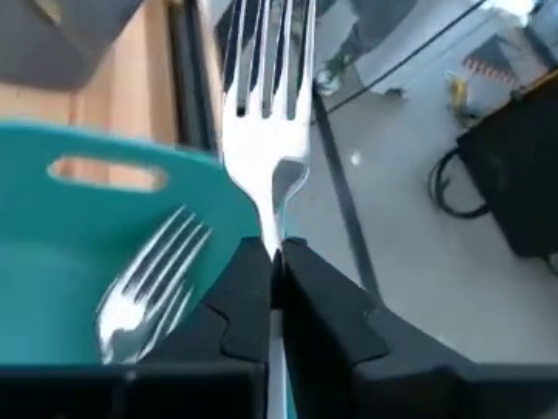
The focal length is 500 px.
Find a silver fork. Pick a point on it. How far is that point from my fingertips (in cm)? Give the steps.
Where the fingertips would meet: pixel (281, 258), depth ≈ 10.9 cm
Silver fork: pixel (147, 294), depth ≈ 21.9 cm
Forward = object depth − fingertip depth = 21.9 − 10.9 = 11.0 cm
Right of the fingertips ≈ -4.8 cm
Down from the fingertips ≈ 3.5 cm
Straight-line distance = √(forward² + right² + down²) = √(11.0² + (-4.8)² + 3.5²) = 12.5 cm
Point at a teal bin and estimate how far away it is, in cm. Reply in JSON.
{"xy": [13, 238], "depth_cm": 21.3}
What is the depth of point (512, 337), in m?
1.698
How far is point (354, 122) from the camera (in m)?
1.944
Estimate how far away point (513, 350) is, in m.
1.667
